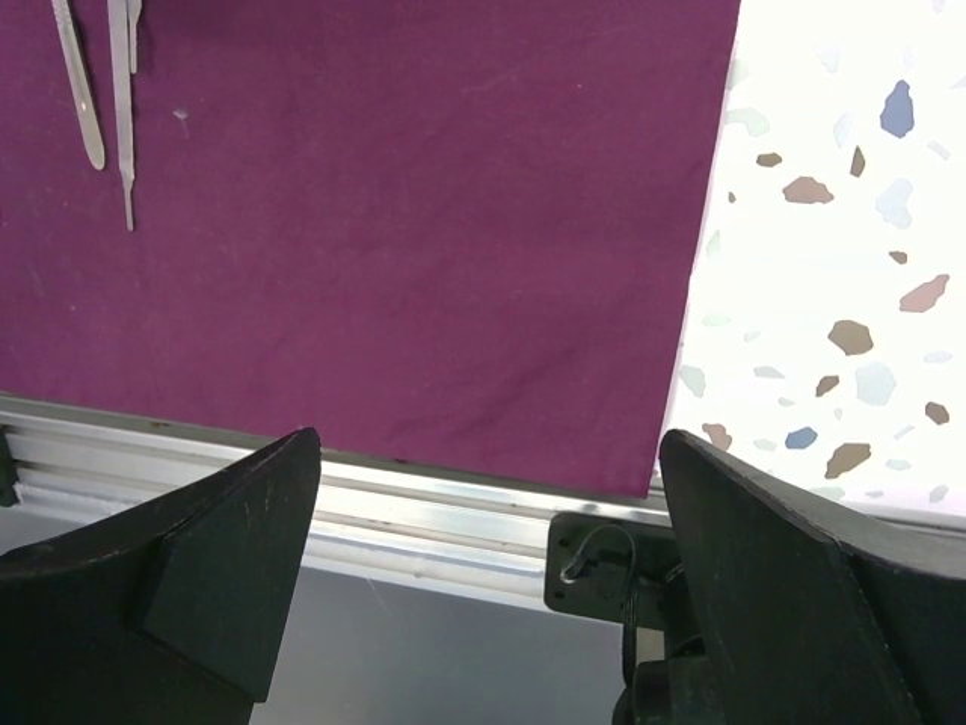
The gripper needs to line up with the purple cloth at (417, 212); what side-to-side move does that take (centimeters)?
left: 3.9
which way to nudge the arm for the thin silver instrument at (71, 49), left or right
left
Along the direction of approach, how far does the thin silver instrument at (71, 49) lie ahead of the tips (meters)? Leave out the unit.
0.246
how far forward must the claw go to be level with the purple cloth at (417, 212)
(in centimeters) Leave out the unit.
17.4
